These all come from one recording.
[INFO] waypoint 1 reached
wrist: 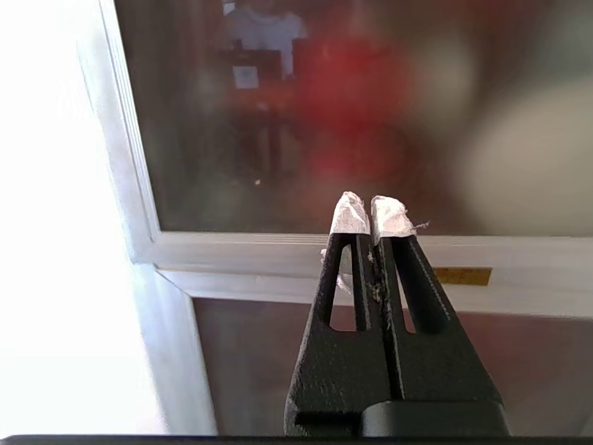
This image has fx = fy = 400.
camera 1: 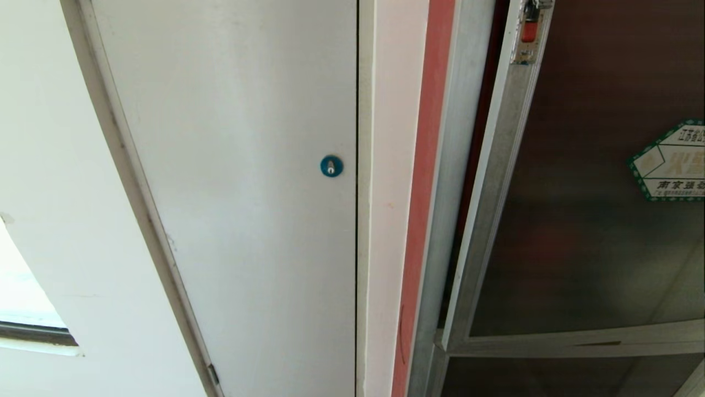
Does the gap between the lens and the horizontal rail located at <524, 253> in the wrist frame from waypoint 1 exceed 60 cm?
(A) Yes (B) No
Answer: (B)
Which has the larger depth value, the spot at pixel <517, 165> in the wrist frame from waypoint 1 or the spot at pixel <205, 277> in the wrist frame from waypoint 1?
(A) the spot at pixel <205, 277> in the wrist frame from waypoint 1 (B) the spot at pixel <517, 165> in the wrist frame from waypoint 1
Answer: (A)
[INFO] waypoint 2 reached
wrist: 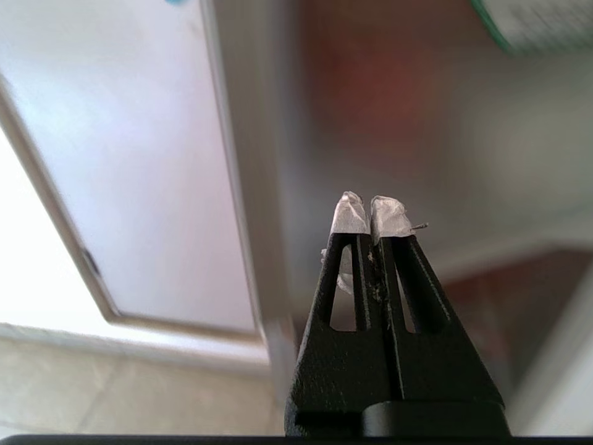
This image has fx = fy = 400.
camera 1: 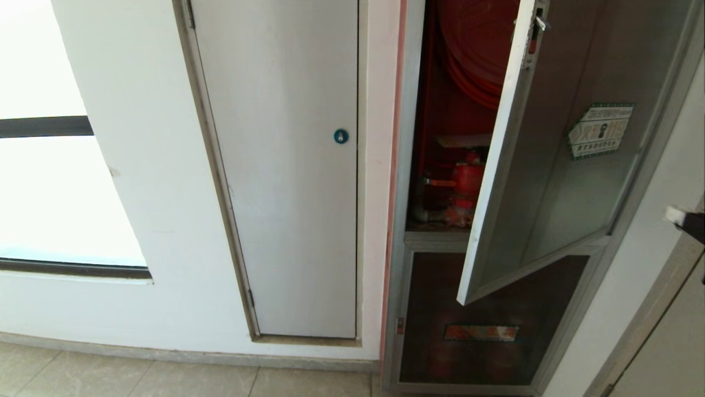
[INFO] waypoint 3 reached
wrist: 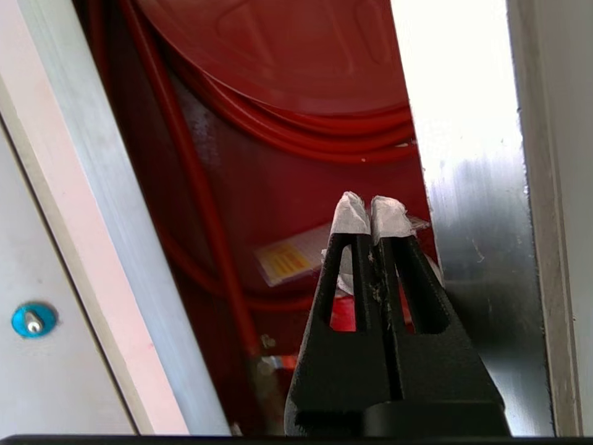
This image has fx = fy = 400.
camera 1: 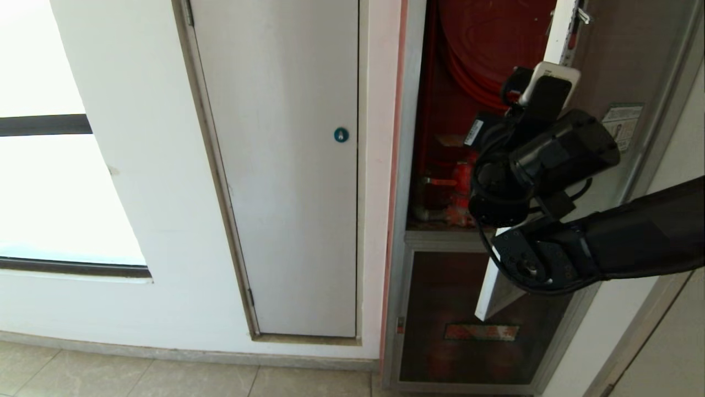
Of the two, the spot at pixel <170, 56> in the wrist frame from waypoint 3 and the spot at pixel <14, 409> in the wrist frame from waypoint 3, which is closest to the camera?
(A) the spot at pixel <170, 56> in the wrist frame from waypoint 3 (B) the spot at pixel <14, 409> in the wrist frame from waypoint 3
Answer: (A)
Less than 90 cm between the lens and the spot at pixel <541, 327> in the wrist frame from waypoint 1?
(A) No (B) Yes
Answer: (B)
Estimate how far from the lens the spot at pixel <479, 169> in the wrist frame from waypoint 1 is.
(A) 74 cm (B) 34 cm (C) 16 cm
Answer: (B)
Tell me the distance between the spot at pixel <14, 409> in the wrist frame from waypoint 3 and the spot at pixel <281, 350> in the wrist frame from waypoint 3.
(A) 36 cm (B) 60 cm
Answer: (A)
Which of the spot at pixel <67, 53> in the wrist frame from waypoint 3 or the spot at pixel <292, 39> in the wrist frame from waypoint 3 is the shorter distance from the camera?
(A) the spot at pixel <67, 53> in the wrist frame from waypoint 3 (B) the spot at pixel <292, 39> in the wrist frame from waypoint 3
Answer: (A)
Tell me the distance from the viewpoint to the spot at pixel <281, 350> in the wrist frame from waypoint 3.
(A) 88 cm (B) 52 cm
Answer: (B)
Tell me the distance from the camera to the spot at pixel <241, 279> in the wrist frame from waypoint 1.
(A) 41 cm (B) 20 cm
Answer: (A)
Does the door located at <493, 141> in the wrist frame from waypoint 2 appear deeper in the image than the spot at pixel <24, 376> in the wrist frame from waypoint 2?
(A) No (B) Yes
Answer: (A)
